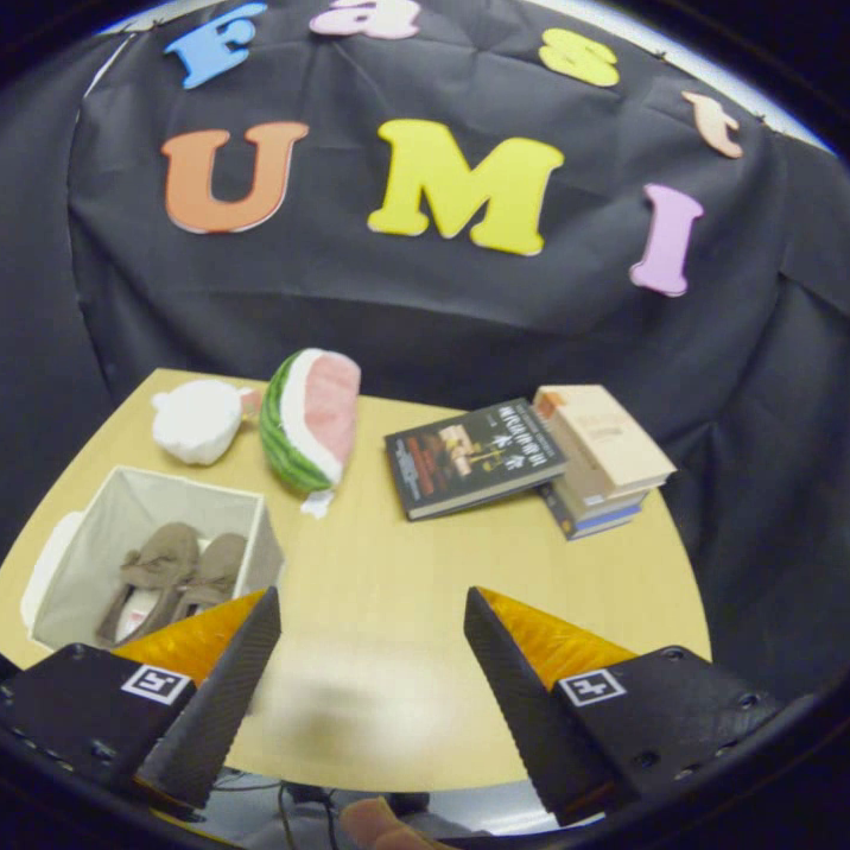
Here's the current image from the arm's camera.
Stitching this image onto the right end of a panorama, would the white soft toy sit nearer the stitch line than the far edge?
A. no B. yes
B. yes
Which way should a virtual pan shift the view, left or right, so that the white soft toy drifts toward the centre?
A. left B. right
A. left
